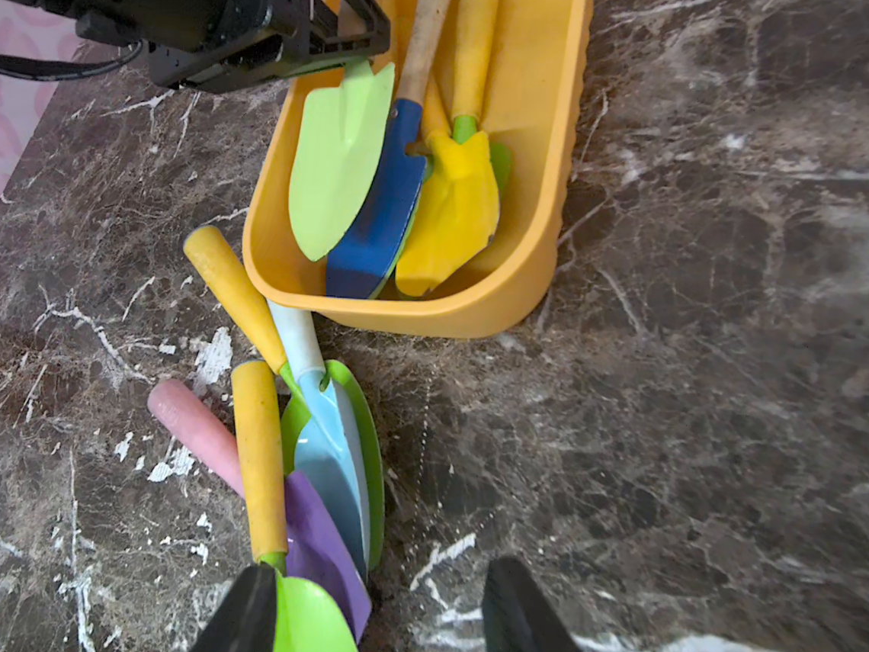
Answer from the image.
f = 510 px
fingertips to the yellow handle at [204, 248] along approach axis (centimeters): 23.0
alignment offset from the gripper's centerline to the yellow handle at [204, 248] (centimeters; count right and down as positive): -10.2, 2.5
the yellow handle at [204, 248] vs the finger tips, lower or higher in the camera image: higher
